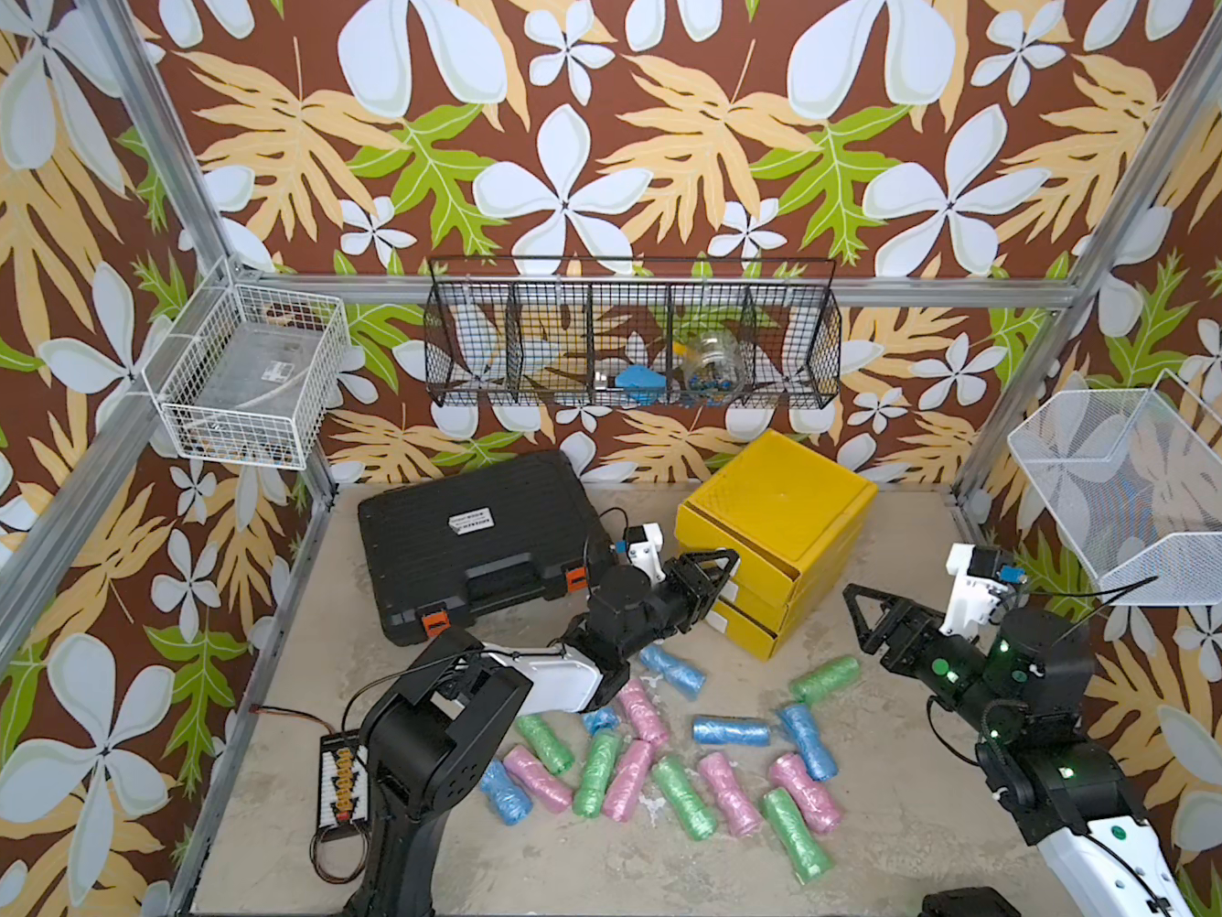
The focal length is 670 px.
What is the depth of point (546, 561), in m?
1.034
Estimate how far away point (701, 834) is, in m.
0.830
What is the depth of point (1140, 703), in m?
0.858
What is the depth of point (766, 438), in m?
0.992
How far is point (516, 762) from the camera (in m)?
0.881
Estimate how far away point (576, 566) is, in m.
1.035
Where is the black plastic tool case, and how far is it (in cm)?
(446, 553), 105.7 cm
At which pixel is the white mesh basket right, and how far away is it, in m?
(1157, 499), 0.830 m
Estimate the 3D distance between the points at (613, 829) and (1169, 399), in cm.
86.3
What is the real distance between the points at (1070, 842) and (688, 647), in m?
0.577
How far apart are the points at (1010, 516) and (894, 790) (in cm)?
55.7
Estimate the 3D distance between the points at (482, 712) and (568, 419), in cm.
72.5
